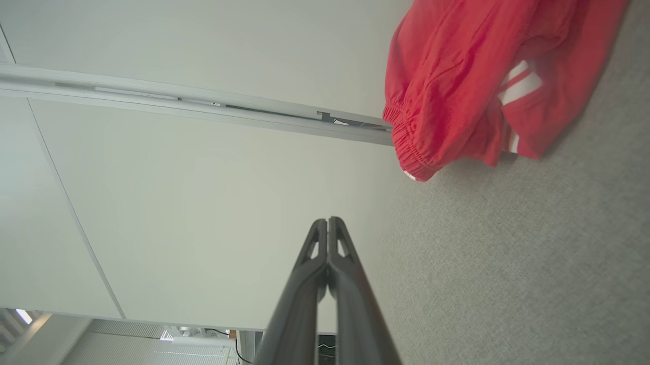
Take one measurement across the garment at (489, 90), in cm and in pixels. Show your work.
Actual span: about 15.5 cm
Opposite edges: (385, 90), (593, 90)
Apparent span = 593 - 385 = 208 px
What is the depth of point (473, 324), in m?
0.19
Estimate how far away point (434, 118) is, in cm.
16.4
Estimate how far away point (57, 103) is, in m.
0.62
